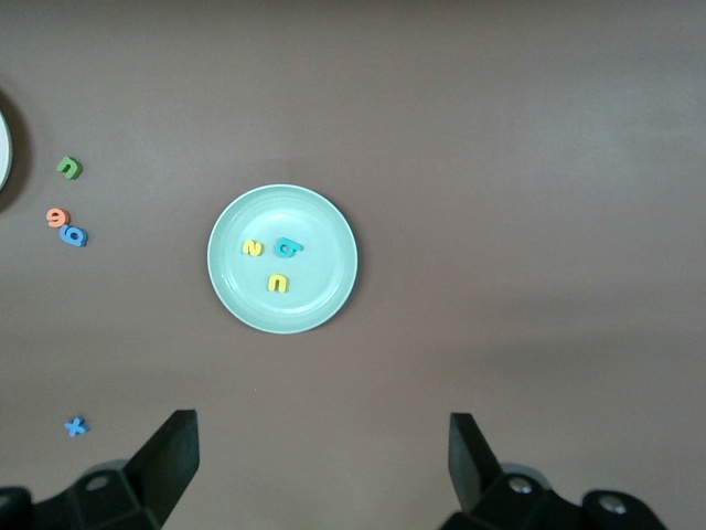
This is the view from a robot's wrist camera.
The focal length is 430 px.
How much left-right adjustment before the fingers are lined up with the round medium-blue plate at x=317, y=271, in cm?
left: 3.8 centimetres

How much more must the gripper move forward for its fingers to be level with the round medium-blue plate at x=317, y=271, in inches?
about 16.8 inches

